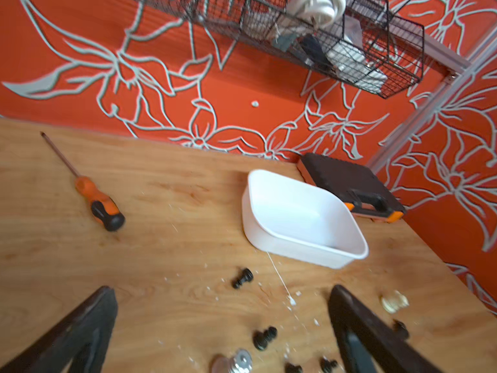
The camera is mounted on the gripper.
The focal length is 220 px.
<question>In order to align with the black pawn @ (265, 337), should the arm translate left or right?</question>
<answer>right</answer>
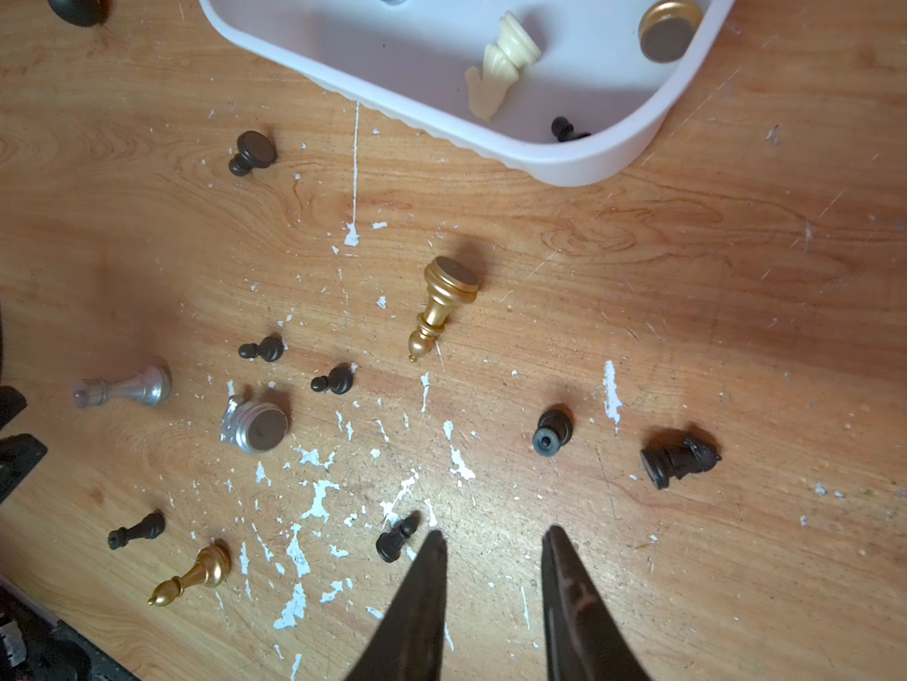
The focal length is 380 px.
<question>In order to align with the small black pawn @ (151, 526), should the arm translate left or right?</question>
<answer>left</answer>
